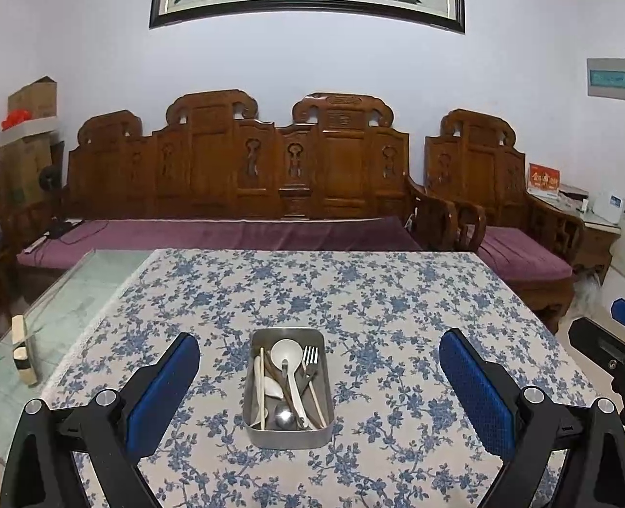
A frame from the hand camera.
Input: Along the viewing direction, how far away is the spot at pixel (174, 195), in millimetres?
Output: Estimated at 1481 mm.
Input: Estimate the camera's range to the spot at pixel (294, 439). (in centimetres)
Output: Depth: 33.8 cm.
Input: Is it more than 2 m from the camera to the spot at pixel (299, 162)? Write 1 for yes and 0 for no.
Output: 0
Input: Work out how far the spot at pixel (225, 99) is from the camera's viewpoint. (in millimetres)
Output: Somewhere near 1370 mm.
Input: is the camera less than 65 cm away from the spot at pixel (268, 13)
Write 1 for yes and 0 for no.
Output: 0
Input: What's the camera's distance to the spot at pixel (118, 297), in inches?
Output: The camera is 25.3 in from the spot at pixel (118, 297).
